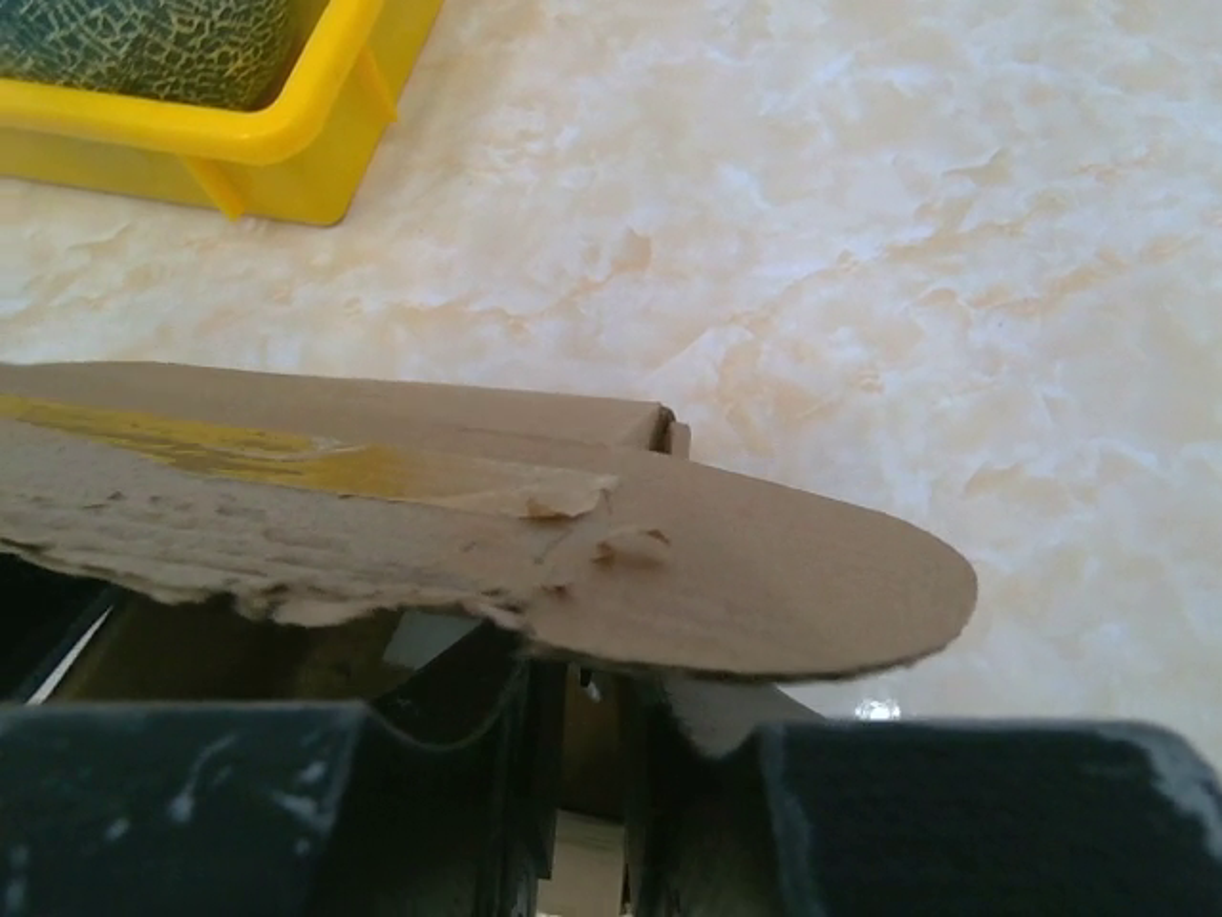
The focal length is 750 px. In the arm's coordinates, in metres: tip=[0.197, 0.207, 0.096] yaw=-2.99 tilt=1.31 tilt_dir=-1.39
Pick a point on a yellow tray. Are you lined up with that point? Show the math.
Yellow tray: at (287, 161)
Going straight down, the gripper lands at: (625, 650)
Gap right in the image ≈ -0.112 m
Gap up in the image ≈ 0.158 m
Image right, in the arm's axes = (cos(yaw), sin(yaw)) = (cos(-2.99), sin(-2.99)) = (-0.989, -0.151)
Image up, in the arm's axes = (-sin(yaw), cos(yaw)) = (0.151, -0.989)
Move = gap right * image right + gap up * image up = -0.112 * (-0.989, -0.151) + 0.158 * (0.151, -0.989) = (0.135, -0.139) m
Goal = tip + move = (0.197, 0.207) + (0.135, -0.139) = (0.332, 0.068) m
Distance to move = sqrt(0.135^2 + (-0.139)^2) = 0.194 m
Lined up (within 0.02 m)? 0.194 >= 0.02, so no
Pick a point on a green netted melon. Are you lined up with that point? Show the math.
Green netted melon: at (197, 52)
Going straight down, the gripper lands at: (625, 650)
Gap right in the image ≈ -0.141 m
Gap up in the image ≈ 0.191 m
Image right, in the arm's axes = (cos(yaw), sin(yaw)) = (cos(-2.99), sin(-2.99)) = (-0.989, -0.151)
Image up, in the arm's axes = (-sin(yaw), cos(yaw)) = (0.151, -0.989)
Move = gap right * image right + gap up * image up = -0.141 * (-0.989, -0.151) + 0.191 * (0.151, -0.989) = (0.168, -0.168) m
Goal = tip + move = (0.197, 0.207) + (0.168, -0.168) = (0.365, 0.039) m
Distance to move = sqrt(0.168^2 + (-0.168)^2) = 0.238 m
Lined up (within 0.02 m)? 0.238 >= 0.02, so no
